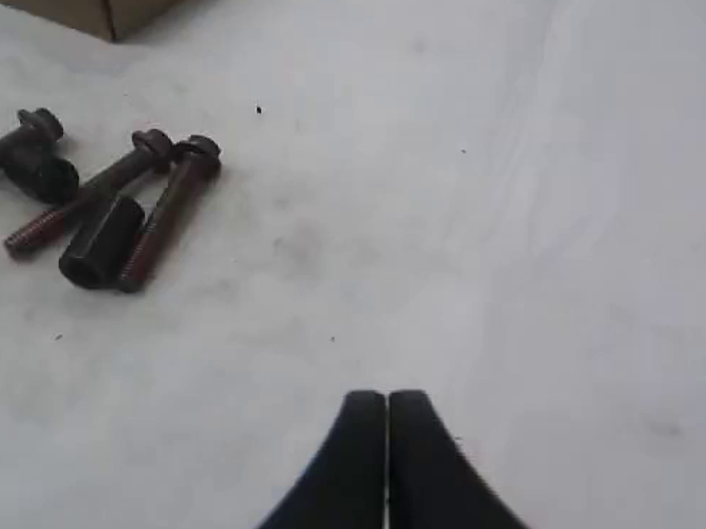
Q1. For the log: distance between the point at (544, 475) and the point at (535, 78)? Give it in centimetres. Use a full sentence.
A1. Taking depth into account, the point at (544, 475) and the point at (535, 78) are 20.8 centimetres apart.

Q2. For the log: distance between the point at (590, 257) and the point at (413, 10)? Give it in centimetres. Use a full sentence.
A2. Taking depth into account, the point at (590, 257) and the point at (413, 10) are 18.6 centimetres apart.

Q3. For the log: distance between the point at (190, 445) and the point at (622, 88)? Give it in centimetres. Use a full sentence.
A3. Taking depth into account, the point at (190, 445) and the point at (622, 88) are 26.2 centimetres apart.

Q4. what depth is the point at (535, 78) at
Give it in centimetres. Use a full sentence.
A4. From the lens, the point at (535, 78) is about 34.5 centimetres away.

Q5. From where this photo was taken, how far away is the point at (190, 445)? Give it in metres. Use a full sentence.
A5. The range from the camera to the point at (190, 445) is 0.216 metres.

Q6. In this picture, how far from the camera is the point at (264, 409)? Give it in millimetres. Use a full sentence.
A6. The point at (264, 409) sits 224 millimetres from the camera.

